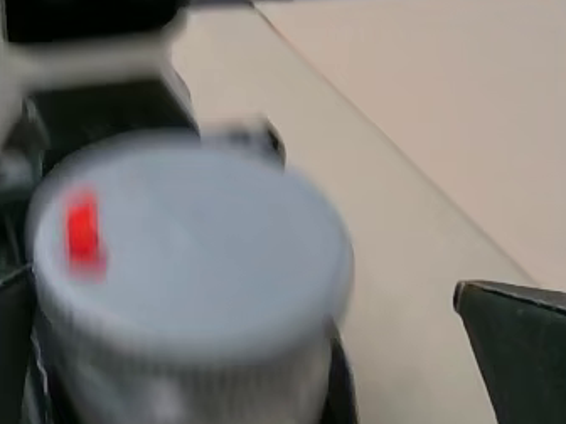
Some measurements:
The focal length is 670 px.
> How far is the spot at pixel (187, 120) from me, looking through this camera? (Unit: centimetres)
About 15.7cm.
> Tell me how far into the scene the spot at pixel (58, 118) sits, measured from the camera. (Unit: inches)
About 5.8in.
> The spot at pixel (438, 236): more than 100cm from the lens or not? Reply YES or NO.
NO.
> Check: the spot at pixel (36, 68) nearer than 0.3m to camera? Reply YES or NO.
YES.
